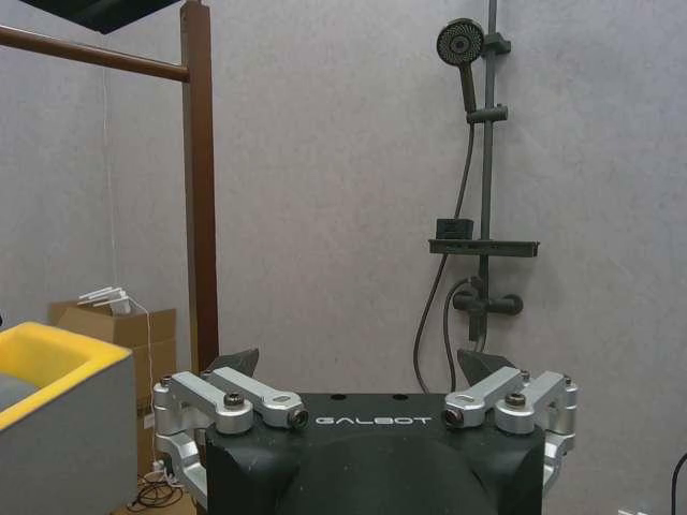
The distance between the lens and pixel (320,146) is 60.1 inches.
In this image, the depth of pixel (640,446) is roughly 41.2 inches.
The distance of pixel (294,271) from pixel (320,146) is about 18.9 inches.
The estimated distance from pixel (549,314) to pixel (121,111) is 87.6 inches.
